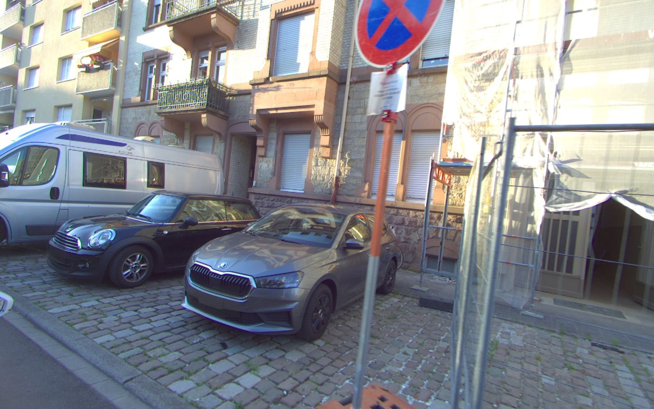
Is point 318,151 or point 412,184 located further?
point 318,151

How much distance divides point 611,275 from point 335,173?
9.75 meters

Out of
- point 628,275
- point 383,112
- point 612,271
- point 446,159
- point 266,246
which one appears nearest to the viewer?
point 383,112

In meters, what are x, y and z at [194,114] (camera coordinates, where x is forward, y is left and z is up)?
(11.96, 4.76, 3.39)

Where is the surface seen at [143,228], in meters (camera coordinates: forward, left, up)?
(5.00, 2.75, -0.22)

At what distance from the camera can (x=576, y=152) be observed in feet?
23.1

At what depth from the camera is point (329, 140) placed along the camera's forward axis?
976 centimetres

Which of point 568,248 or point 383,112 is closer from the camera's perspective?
point 383,112

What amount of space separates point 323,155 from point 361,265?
591 centimetres

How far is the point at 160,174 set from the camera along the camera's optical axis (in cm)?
787

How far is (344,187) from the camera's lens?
31.6ft

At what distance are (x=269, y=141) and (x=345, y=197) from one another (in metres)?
3.51

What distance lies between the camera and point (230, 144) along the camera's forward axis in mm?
12349

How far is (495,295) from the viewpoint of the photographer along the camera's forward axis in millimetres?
5890

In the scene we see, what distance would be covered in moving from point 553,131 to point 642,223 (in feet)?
32.1

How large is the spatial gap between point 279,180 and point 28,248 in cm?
643

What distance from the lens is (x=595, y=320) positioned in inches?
218

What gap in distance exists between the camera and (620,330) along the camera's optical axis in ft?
17.0

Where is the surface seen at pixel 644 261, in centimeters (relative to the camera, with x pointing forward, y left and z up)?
(755, -709, -103)

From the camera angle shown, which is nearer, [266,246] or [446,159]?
[266,246]

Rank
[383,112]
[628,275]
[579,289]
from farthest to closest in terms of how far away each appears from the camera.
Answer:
1. [628,275]
2. [579,289]
3. [383,112]

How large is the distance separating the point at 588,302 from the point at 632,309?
754mm

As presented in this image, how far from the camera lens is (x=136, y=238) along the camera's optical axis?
15.8ft
